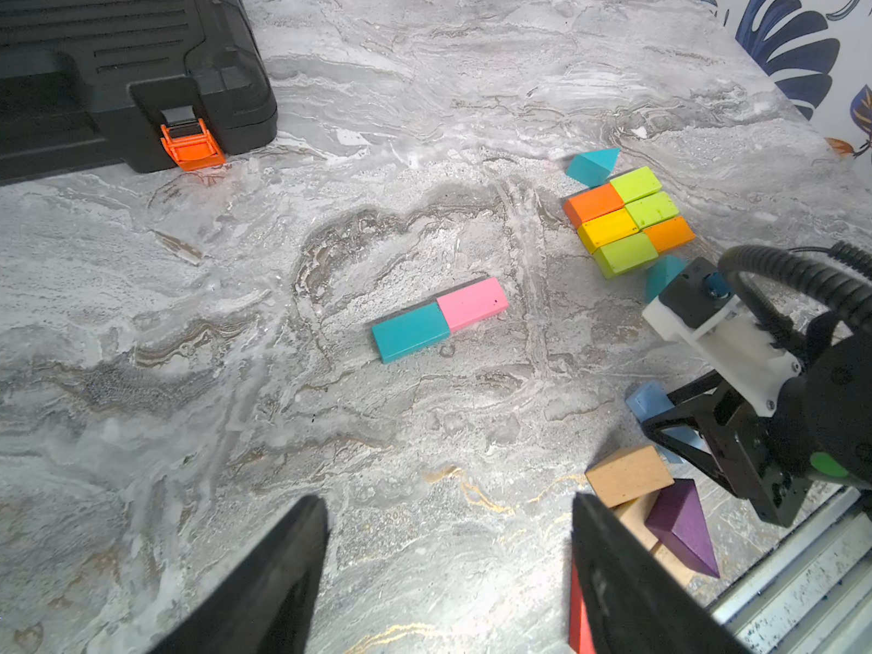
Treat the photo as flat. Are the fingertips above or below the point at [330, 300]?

below

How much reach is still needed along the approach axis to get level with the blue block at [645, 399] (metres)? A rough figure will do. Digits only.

0.19

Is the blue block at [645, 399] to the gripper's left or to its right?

right

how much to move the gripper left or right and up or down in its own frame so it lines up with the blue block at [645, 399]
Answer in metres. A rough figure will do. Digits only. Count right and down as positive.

0.17, 0.13

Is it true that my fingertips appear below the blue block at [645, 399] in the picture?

yes

